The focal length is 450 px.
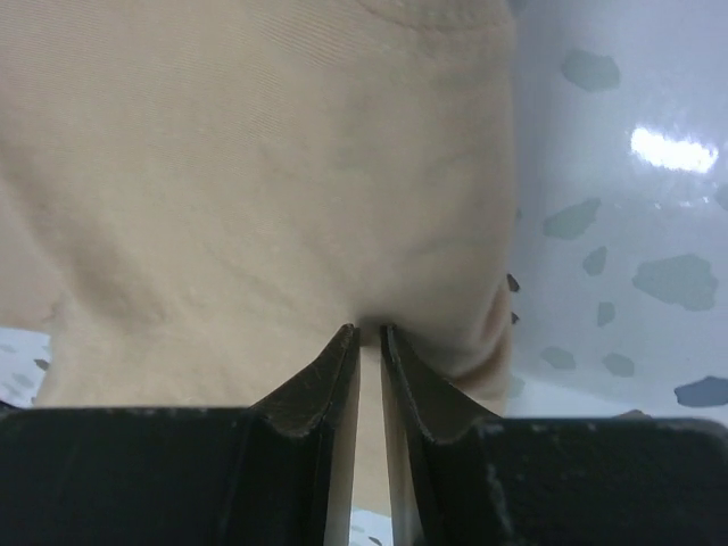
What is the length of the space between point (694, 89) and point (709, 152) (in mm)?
14

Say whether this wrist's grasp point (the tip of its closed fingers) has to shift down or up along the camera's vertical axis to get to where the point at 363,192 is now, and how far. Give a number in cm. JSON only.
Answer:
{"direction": "up", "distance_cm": 4.2}

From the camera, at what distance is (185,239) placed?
6.25 inches

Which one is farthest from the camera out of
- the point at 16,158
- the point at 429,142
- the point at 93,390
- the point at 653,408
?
the point at 93,390

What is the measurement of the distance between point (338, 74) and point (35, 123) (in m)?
0.116

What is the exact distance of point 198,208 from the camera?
0.148 metres

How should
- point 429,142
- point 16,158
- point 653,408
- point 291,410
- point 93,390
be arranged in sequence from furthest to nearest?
1. point 93,390
2. point 16,158
3. point 653,408
4. point 429,142
5. point 291,410

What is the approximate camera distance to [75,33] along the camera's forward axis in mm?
123

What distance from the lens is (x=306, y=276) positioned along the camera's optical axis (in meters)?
0.148

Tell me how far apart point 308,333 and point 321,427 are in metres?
0.096

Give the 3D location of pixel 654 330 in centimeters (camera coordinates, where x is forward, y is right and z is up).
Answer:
(11.8, 7.5, -1.3)

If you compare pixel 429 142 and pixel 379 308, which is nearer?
pixel 429 142

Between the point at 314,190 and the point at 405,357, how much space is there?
0.054 m

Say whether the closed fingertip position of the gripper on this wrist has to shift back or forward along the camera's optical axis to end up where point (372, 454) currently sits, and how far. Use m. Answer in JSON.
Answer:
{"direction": "forward", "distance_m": 0.040}

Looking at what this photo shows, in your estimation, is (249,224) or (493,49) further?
(249,224)

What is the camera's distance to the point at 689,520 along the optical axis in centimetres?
2.9

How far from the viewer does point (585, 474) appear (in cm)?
3.1

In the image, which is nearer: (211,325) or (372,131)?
(372,131)

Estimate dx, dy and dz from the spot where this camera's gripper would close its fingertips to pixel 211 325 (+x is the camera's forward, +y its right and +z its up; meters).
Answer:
(0.032, -0.065, -0.001)

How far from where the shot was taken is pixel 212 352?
19.2 cm

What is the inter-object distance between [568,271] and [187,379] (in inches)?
6.70

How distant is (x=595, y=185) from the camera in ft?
0.332

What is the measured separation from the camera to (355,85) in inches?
4.13

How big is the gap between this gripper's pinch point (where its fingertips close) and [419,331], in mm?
19

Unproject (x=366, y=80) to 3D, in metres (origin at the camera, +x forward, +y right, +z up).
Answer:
(0.103, -0.001, 0.046)

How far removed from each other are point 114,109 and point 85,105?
0.43 inches

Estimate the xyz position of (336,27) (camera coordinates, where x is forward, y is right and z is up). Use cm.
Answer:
(9.9, -0.8, 5.6)
